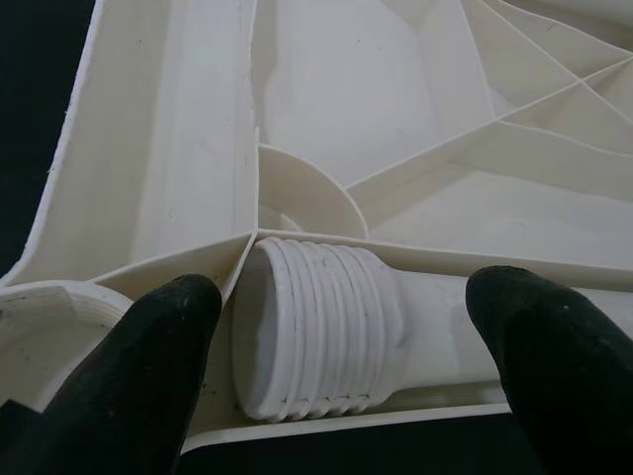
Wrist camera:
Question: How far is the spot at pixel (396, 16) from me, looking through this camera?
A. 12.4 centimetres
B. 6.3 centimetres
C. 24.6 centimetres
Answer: C

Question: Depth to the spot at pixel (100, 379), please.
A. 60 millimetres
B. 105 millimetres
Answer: A

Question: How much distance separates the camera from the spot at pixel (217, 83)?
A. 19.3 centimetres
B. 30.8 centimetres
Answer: A

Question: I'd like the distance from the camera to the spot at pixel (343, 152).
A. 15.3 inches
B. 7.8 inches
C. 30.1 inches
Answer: B

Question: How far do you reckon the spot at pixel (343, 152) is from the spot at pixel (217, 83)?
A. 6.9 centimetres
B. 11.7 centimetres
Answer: A

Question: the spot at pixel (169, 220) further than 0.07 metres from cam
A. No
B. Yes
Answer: B

